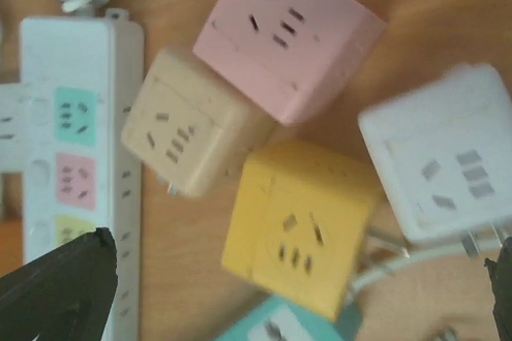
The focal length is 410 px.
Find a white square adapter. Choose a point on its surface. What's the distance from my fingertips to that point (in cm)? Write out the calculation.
Where the fingertips would meet: pixel (303, 257), depth: about 9.5 cm
White square adapter: pixel (450, 150), depth: about 15.0 cm
Ahead = object depth - fingertip depth = 15.0 - 9.5 = 5.5 cm
Right of the fingertips: about 5.5 cm
Down from the fingertips: about -2.0 cm
Straight-line distance = sqrt(ahead^2 + right^2 + down^2) = sqrt(5.5^2 + 5.5^2 + (-2.0)^2) = 8.0 cm
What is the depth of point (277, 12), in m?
0.166
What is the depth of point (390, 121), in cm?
15.8
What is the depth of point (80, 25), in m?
0.240
